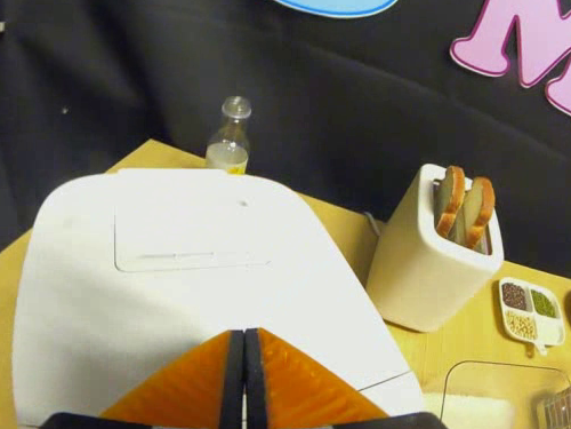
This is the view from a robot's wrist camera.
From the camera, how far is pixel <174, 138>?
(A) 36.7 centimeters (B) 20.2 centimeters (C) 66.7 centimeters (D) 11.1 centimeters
C
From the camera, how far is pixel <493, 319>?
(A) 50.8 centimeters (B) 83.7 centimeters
A
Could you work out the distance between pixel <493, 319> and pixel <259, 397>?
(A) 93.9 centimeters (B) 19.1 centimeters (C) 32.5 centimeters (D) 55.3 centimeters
D
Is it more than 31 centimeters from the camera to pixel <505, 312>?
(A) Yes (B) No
A
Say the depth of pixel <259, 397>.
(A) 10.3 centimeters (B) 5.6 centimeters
A
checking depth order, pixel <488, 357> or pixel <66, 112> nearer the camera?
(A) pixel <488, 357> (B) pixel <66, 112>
A
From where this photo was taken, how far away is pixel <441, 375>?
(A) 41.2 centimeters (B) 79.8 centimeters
A
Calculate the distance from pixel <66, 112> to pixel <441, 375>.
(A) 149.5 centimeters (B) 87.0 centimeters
B
